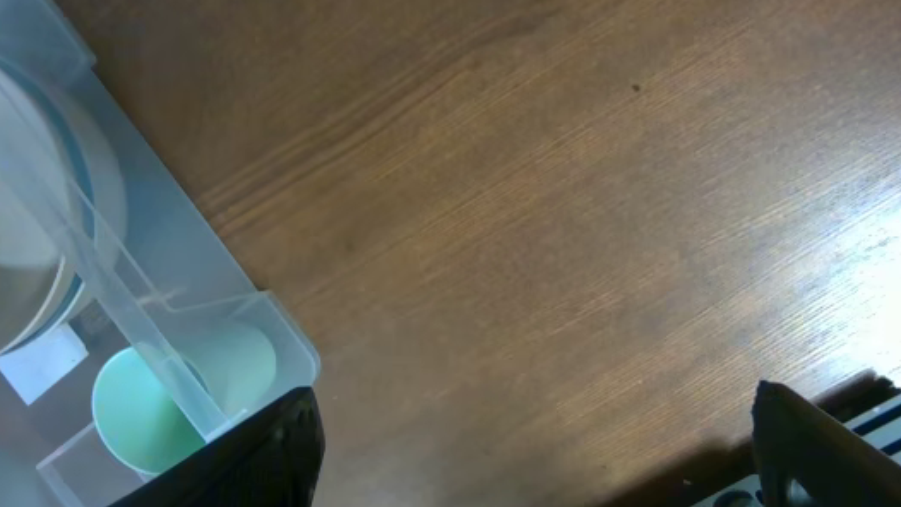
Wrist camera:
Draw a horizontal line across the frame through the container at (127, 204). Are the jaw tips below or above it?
Below.
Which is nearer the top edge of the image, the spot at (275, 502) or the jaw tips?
The jaw tips.
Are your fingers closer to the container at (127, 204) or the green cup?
The green cup.
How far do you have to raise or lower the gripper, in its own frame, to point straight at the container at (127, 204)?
Down: 3.5 inches.
